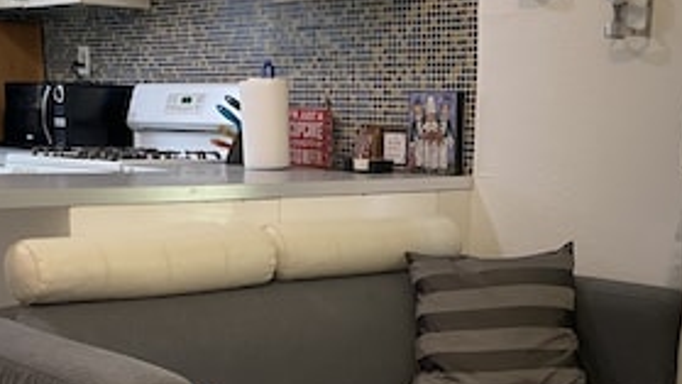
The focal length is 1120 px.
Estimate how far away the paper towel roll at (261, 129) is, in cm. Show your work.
Endpoints: (263, 76), (265, 170)
True size ≈ 32.8 cm
Size in pixels = √((265 − 263)² + (170 − 76)²) = 94 px
Depth = focal length × true size / size in pixels = 1120 × 32.8 / 94 = 390.8 cm
